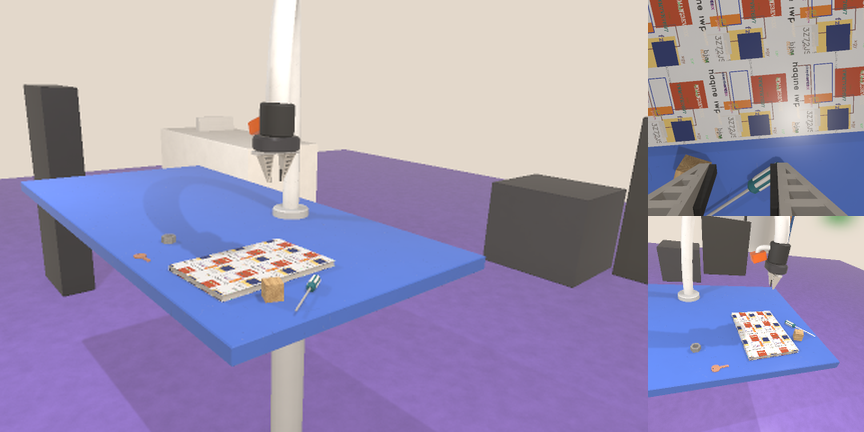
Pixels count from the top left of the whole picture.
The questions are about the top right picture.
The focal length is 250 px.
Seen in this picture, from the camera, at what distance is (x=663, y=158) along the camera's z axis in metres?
0.28

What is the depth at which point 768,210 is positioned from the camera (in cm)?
29.7

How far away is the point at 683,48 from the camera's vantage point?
0.744ft

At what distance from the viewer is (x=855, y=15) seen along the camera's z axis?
0.21 metres

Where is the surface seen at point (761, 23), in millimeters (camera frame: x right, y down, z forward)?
(5, -72, 214)

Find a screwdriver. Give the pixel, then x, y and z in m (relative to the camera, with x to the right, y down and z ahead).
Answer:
(752, 186), at (-0.003, 0.083, 0.268)

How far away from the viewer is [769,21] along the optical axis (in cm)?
21.3

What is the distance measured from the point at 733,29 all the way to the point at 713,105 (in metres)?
0.07

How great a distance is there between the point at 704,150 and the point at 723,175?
1.45 inches

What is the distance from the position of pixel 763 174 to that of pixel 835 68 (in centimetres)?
13.0

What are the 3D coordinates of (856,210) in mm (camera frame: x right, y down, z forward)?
(116, 118, 289)

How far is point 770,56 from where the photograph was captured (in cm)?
22.4

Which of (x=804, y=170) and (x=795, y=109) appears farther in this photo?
(x=804, y=170)

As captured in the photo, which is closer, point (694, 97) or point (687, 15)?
point (687, 15)

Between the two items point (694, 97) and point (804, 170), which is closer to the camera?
point (694, 97)

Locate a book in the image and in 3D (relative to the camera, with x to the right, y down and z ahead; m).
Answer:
(727,68), at (-0.025, -0.036, 0.230)

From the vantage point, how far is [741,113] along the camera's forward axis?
9.61 inches

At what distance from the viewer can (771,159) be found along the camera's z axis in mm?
273

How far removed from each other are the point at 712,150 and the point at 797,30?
14.9 cm
